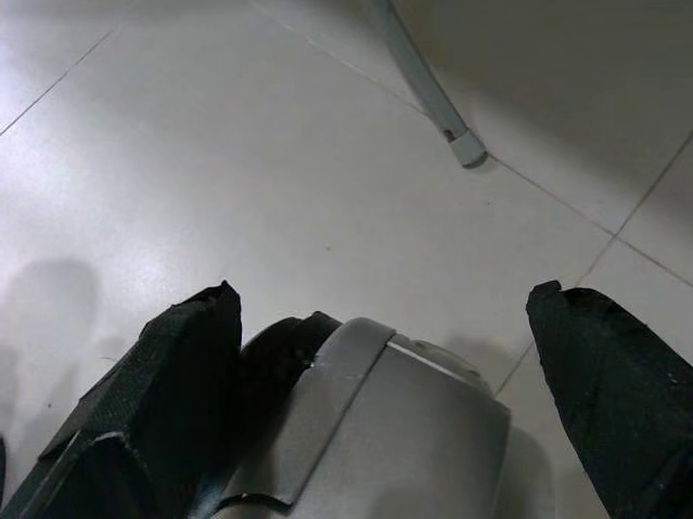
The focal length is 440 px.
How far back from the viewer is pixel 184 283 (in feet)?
1.198

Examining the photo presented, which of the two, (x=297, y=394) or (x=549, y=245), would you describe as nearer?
(x=297, y=394)

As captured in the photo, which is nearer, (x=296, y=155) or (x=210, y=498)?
(x=210, y=498)

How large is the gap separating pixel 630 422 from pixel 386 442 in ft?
0.165

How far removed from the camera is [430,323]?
1.099 ft

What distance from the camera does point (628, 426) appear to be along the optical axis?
0.068 metres

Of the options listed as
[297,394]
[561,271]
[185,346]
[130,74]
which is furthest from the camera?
[130,74]

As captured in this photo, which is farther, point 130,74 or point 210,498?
point 130,74

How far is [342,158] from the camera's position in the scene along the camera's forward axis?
1.287 ft

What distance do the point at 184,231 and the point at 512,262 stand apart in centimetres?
27.4

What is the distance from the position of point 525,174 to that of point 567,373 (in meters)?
0.323

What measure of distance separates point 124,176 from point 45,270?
10.5cm

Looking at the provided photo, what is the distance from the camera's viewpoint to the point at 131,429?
0.061 metres

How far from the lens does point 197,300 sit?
0.092 metres

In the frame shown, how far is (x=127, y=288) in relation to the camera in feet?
1.209

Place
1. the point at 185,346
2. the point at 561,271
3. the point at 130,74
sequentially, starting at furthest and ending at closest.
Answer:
the point at 130,74
the point at 561,271
the point at 185,346

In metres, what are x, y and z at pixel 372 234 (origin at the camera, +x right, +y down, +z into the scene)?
(0.022, -0.020, 0.364)

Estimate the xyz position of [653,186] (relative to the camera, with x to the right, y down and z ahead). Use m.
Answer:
(0.254, -0.060, 0.364)

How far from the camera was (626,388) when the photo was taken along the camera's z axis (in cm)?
6.8

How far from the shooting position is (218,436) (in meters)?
0.086

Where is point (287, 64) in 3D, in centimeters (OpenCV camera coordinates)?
(-5.8, -19.3, 43.5)

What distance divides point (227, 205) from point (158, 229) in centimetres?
6.3

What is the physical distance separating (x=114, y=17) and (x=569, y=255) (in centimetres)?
52.0
